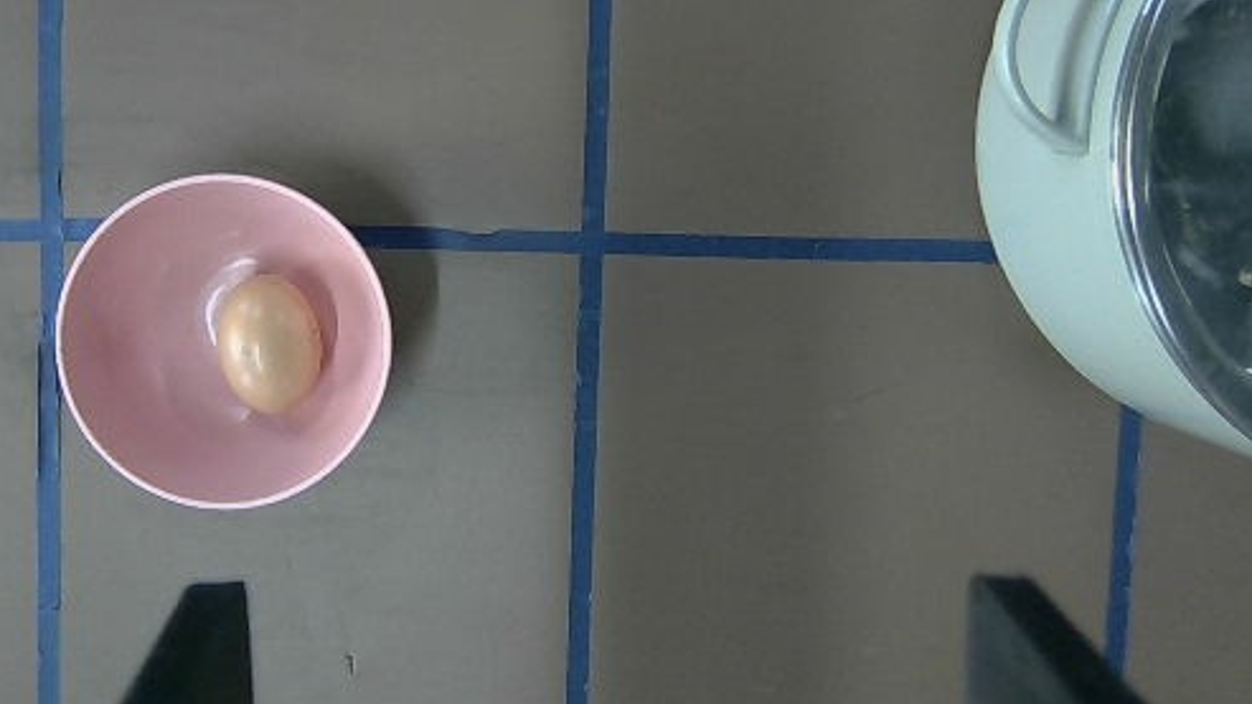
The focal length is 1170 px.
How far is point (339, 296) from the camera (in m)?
0.51
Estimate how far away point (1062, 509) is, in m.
0.52
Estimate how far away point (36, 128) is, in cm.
52.0
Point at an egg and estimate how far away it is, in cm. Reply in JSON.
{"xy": [270, 339], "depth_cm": 50.4}
